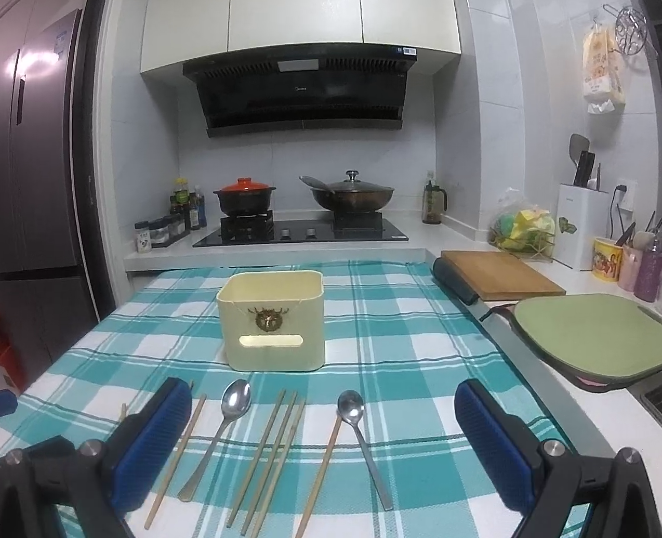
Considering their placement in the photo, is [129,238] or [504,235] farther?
[129,238]

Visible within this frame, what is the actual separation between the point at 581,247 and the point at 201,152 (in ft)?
5.244

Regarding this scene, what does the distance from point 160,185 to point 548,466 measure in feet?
4.856

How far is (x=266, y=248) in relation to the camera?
98.8 cm

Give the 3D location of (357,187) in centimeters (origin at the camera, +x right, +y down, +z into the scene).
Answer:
(9.4, -29.0, 111.6)

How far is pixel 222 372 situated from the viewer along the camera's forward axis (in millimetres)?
473

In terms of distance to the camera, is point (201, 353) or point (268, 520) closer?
point (268, 520)

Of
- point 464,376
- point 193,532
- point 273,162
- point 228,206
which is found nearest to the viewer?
point 193,532

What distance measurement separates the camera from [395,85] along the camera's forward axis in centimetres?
115.9

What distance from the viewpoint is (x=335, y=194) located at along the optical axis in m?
1.095

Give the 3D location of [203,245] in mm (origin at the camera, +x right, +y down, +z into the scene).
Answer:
(-441, -86, 1050)

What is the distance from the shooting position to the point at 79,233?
2.779 feet

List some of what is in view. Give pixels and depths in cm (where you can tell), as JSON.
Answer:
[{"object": "green cutting board", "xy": [597, 333]}, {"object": "grey fridge", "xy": [31, 196]}, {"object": "black stove", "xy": [301, 232], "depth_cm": 116.8}]

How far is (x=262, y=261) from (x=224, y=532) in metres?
0.820

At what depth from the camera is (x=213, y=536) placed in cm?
20.4

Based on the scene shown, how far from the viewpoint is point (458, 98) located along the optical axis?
1.073m

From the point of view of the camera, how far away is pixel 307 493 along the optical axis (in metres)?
0.268

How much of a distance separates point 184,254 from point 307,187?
713mm
